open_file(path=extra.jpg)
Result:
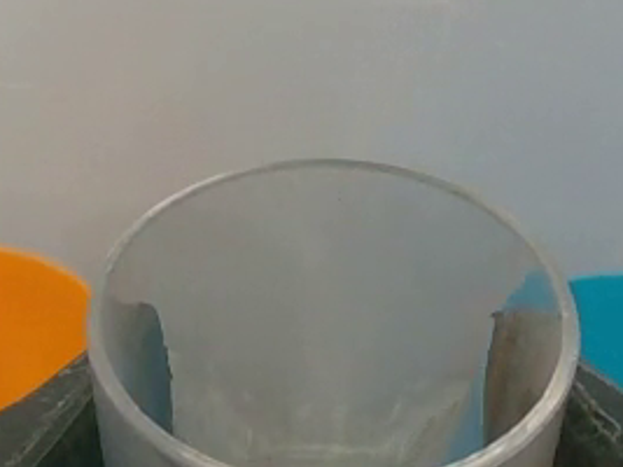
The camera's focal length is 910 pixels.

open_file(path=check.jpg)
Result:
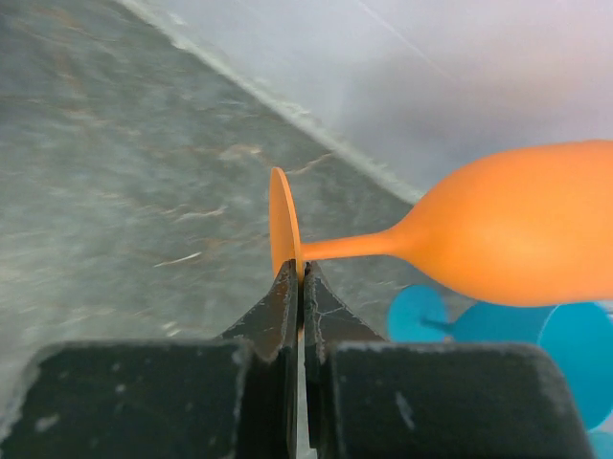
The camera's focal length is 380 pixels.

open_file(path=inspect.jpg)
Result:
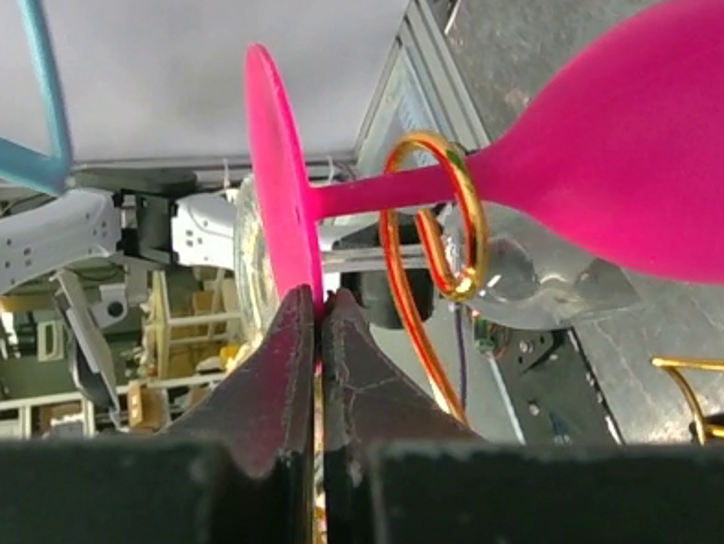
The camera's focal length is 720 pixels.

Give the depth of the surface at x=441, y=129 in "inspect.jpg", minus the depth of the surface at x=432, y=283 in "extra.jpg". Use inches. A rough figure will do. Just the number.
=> 23
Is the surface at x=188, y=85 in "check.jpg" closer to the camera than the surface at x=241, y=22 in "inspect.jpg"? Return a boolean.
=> true
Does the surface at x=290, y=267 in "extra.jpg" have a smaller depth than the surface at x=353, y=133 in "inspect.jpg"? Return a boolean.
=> true
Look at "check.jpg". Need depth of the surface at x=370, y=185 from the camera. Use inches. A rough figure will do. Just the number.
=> 15
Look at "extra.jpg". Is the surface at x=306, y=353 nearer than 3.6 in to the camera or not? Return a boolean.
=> false
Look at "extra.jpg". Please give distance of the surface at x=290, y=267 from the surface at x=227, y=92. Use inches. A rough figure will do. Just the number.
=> 6
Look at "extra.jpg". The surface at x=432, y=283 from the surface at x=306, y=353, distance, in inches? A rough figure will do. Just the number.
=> 1
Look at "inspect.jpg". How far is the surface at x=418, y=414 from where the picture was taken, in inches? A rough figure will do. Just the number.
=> 3
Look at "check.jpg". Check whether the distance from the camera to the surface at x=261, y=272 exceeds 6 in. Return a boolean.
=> true
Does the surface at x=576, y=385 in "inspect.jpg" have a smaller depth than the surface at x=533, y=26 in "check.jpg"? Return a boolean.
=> false
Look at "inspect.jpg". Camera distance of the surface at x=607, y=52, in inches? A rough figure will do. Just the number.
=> 7
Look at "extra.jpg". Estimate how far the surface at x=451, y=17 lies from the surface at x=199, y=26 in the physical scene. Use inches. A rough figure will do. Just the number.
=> 3
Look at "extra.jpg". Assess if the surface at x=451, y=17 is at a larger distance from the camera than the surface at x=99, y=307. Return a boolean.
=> true
